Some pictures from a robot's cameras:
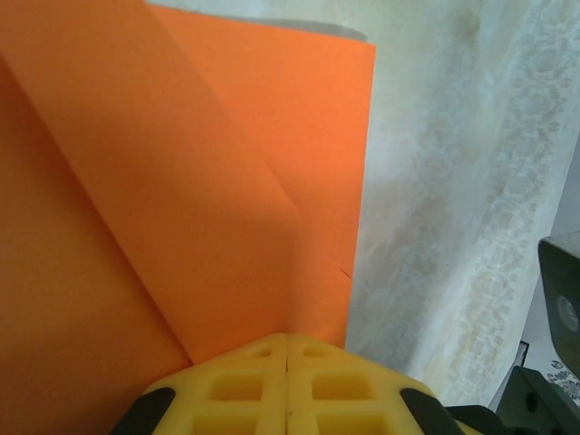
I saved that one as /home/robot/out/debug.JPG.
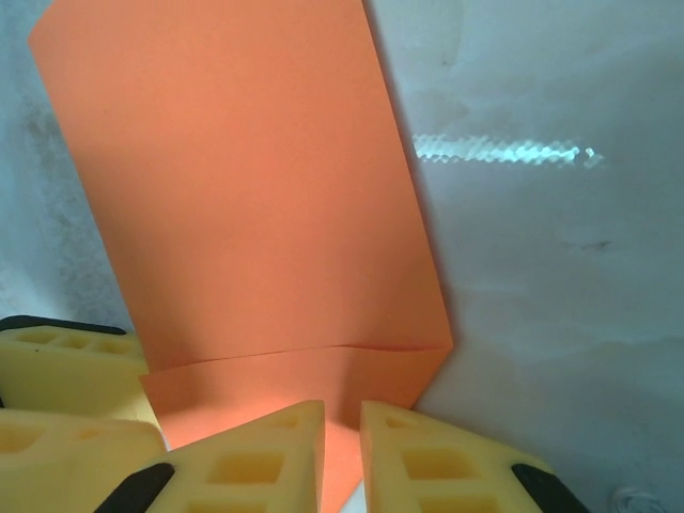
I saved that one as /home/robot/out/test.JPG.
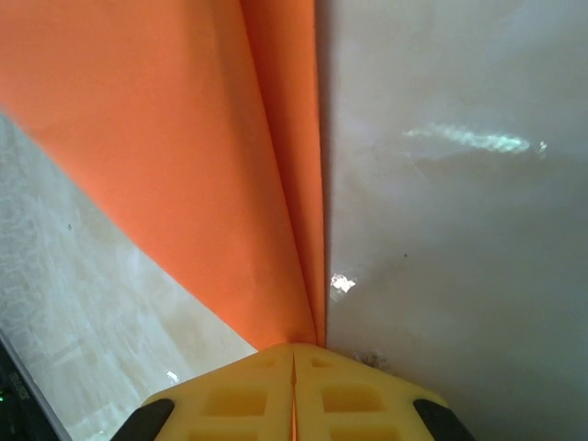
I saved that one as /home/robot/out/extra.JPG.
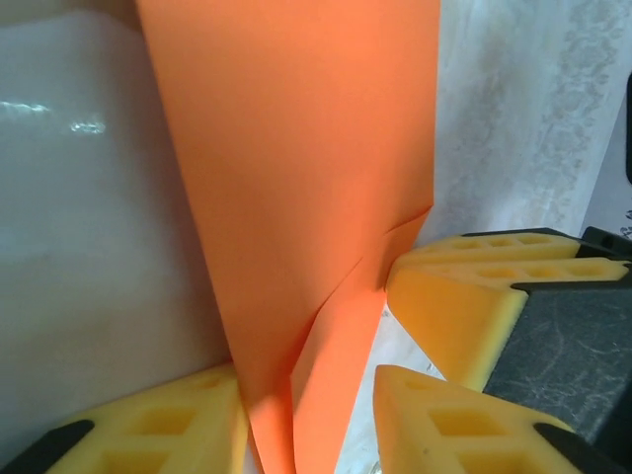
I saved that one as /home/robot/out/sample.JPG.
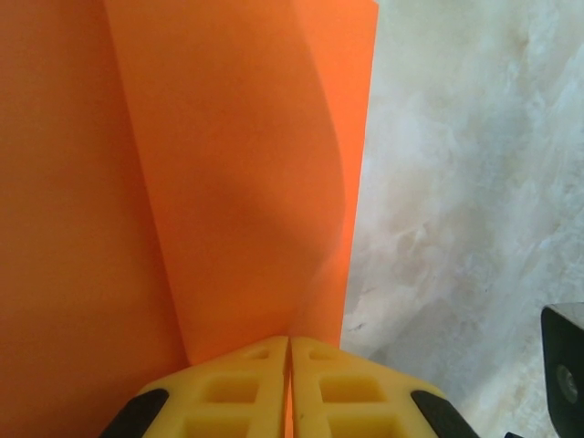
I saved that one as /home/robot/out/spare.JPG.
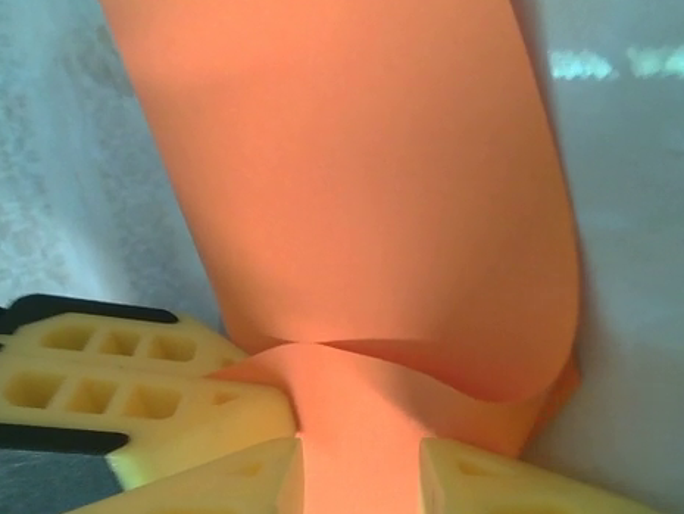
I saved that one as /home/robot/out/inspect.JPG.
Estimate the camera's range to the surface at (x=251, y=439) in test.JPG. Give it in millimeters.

71

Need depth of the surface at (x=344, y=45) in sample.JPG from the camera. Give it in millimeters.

86

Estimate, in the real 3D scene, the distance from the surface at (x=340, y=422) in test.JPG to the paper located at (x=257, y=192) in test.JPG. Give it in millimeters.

54

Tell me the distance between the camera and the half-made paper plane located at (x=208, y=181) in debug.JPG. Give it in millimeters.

67

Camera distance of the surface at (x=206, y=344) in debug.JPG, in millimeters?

76

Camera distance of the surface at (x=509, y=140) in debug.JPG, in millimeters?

205

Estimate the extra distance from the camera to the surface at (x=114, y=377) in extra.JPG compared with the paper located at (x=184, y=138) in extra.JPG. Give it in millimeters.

96

